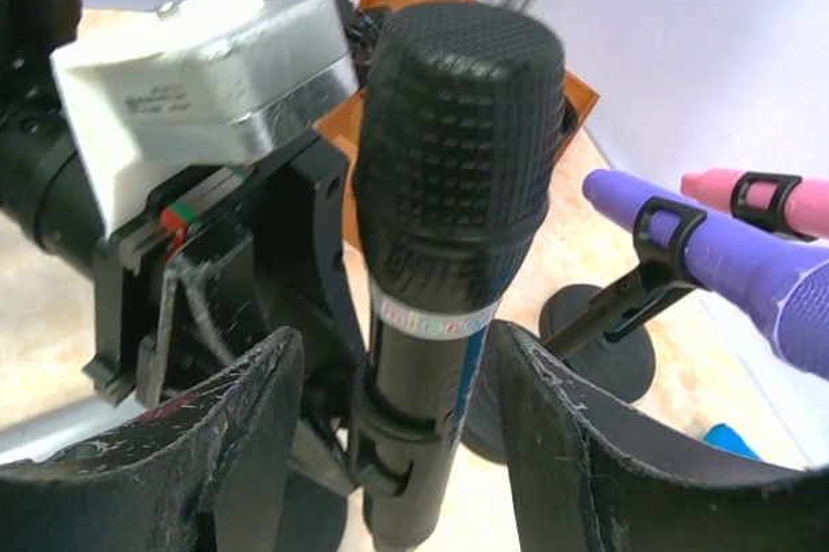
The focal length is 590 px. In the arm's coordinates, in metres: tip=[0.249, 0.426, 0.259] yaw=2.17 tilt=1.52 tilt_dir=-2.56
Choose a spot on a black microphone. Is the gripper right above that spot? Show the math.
Black microphone: pixel (463, 100)
Spot straight below the gripper: (399, 340)
Offset right in the picture: about -0.016 m (as if seen from straight overhead; perspective puts the point's pixel right of the landing spot)
Offset up in the picture: about 0.011 m
Picture right, in the arm's axes = (cos(yaw), sin(yaw)) = (cos(2.17), sin(2.17)) = (-0.564, 0.826)
Picture up, in the arm's axes = (-sin(yaw), cos(yaw)) = (-0.826, -0.564)
Move = offset right * picture right + offset up * picture up = -0.016 * (-0.564, 0.826) + 0.011 * (-0.826, -0.564) = (0.000, -0.019) m
Target = tip + move = (0.249, 0.426) + (0.000, -0.019) = (0.249, 0.407) m
Length of the move = sqrt(0.000^2 + (-0.019)^2) = 0.019 m
Lined up (within 0.02 m)? 0.019 < 0.02, so yes
